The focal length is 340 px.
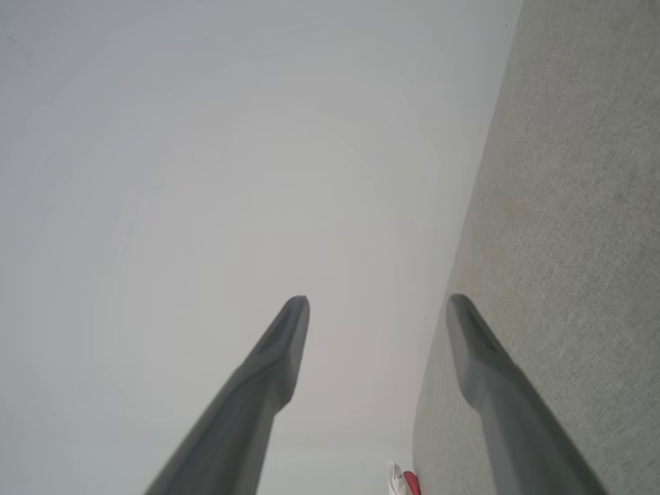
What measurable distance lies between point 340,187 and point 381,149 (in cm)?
8.7

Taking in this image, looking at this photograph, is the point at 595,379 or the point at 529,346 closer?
the point at 595,379

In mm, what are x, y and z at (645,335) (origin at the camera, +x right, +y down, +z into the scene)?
(138, 39, 131)

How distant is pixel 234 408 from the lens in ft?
0.244

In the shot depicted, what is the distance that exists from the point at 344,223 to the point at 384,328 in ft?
0.736

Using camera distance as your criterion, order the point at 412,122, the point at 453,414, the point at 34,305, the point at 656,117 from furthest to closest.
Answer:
the point at 34,305 → the point at 412,122 → the point at 453,414 → the point at 656,117

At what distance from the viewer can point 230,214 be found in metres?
0.566

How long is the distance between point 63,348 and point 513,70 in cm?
84.7

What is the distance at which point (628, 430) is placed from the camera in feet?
0.455

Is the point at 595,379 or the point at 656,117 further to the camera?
the point at 595,379

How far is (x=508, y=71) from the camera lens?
317 millimetres

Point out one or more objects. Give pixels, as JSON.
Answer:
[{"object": "garment", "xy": [410, 480]}]

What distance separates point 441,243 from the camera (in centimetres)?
57.0

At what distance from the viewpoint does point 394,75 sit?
0.479m

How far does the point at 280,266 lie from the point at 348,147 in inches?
9.15

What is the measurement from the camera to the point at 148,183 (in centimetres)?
55.0

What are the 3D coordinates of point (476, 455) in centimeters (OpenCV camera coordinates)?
(13.4, 19.2, 29.6)

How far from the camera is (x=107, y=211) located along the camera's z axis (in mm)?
569
